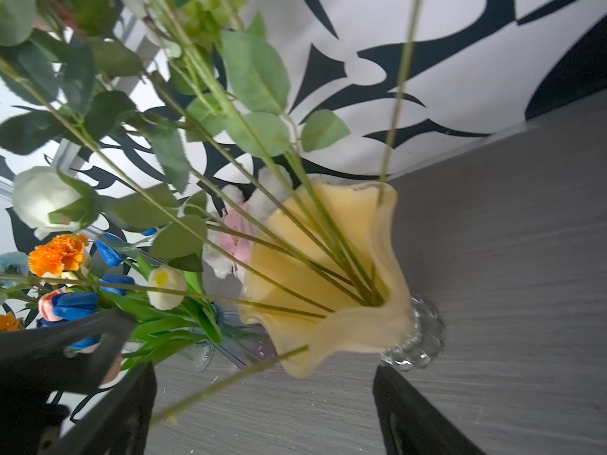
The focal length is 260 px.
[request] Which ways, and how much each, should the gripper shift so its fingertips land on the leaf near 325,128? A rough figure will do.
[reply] 0.04 m to the right / 0.06 m up / 0.17 m forward
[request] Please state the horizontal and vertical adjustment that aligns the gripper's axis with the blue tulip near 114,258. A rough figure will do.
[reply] 0.21 m to the left / 0.09 m down
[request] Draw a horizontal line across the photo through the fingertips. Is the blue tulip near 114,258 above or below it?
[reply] Above
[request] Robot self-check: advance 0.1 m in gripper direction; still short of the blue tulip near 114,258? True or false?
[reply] True
